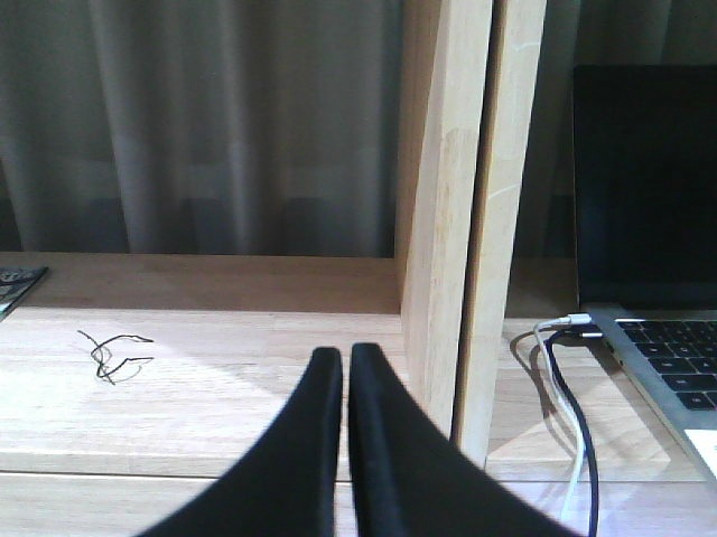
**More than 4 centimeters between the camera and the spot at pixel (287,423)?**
yes

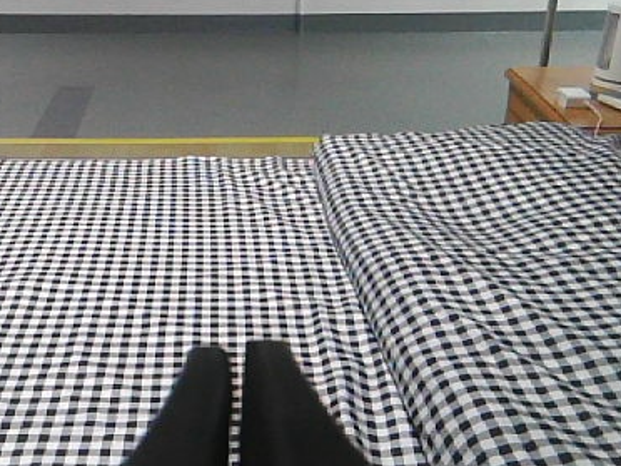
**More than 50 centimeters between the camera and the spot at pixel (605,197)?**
yes

